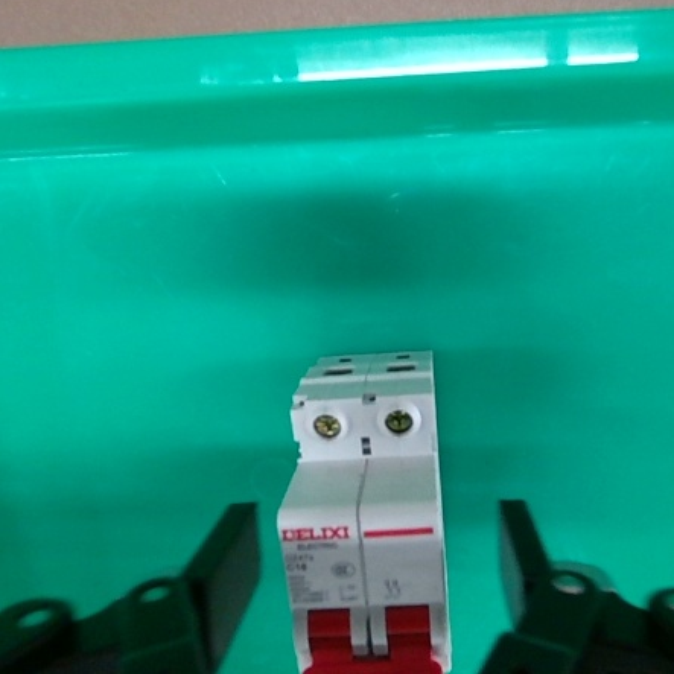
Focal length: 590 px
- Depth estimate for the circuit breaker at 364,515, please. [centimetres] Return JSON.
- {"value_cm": 12.7}
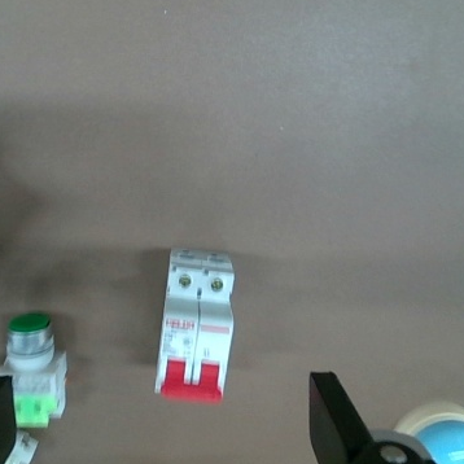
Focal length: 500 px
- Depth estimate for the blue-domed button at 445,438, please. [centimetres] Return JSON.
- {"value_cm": 31.9}
